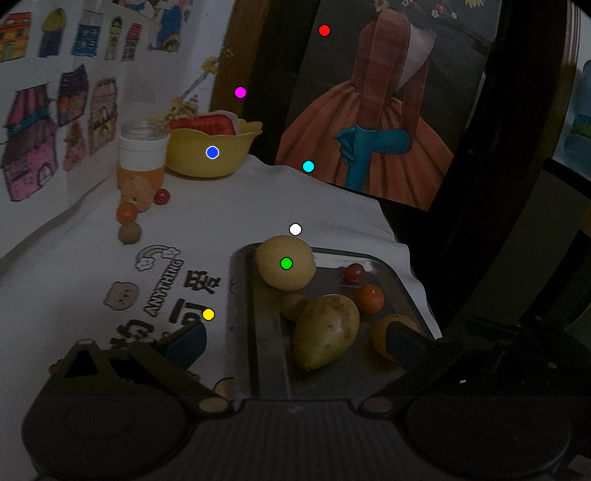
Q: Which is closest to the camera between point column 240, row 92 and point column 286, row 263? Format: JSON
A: {"result": "point column 286, row 263"}
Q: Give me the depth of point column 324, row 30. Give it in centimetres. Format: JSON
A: {"result_cm": 65.6}
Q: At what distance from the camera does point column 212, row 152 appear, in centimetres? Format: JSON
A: {"result_cm": 43.9}
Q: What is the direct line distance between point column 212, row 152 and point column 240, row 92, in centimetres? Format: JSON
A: {"result_cm": 23.2}
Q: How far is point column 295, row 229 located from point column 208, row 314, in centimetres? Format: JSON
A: {"result_cm": 21.6}
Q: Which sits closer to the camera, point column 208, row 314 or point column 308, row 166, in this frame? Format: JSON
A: {"result": "point column 208, row 314"}
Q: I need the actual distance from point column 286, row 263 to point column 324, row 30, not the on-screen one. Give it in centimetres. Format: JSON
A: {"result_cm": 75.3}
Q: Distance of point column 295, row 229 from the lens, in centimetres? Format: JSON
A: {"result_cm": 42.8}
